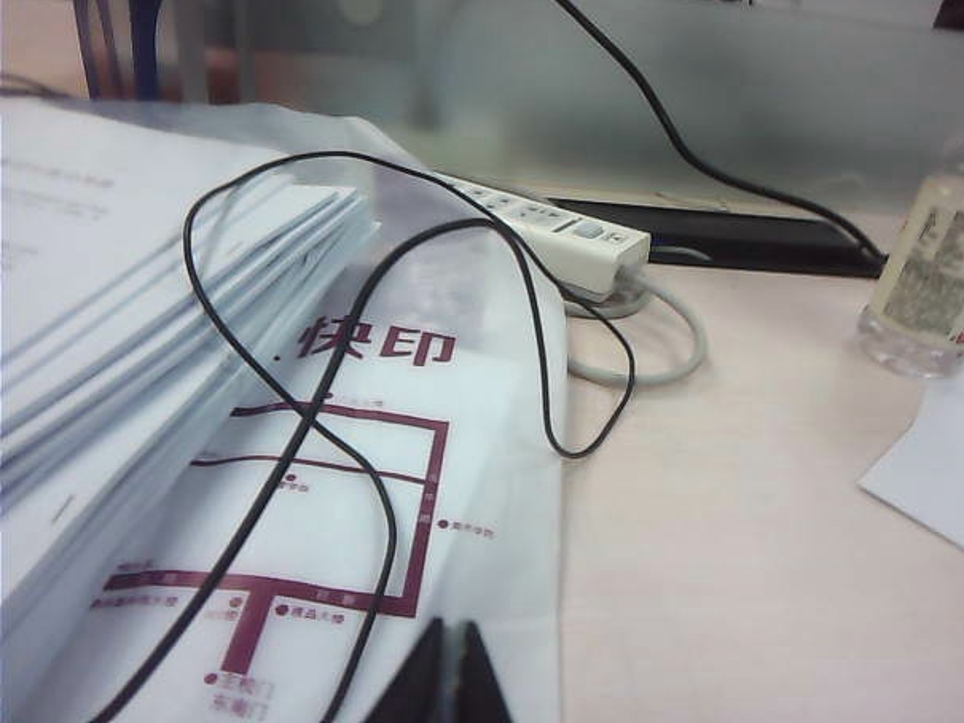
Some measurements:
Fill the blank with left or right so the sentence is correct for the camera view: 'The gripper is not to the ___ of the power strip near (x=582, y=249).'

right

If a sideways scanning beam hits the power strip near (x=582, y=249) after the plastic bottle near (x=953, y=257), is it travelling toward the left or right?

left

